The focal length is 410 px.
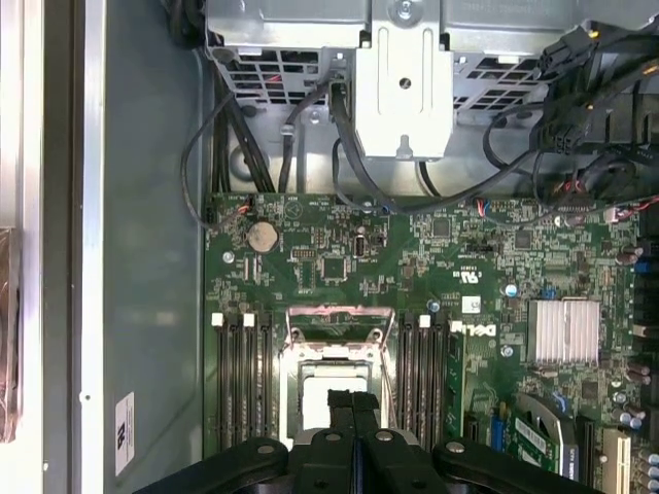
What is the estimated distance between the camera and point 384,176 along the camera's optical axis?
0.30 m

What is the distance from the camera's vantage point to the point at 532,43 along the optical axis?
0.20 metres

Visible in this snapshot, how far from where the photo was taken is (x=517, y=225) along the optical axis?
28.2cm

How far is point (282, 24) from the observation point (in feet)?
0.66

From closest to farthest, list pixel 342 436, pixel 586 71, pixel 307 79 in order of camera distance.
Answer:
pixel 342 436 < pixel 586 71 < pixel 307 79

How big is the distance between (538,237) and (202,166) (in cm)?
23.9

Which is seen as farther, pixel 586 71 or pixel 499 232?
pixel 499 232

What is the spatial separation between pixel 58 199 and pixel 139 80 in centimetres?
7.5

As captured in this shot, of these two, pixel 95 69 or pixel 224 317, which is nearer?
pixel 95 69

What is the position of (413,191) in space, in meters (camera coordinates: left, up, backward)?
(-0.061, 0.044, -0.296)

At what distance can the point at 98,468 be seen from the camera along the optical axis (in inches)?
5.26

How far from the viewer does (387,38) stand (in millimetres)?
199

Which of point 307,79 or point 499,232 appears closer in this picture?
point 307,79

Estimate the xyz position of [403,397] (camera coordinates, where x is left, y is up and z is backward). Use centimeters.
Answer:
(-5.2, -10.2, -28.4)

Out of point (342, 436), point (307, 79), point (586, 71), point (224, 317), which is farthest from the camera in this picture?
point (224, 317)

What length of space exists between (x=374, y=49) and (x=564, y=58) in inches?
3.55

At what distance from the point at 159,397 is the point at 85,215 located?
0.12 meters

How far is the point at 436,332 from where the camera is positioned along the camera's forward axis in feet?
0.92

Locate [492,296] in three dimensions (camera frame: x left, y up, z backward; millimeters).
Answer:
(-115, -32, -287)

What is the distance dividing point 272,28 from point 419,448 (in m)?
0.19

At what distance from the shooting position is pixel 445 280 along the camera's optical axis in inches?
11.25

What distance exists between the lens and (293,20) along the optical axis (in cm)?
19.9

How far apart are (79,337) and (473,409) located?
0.26m
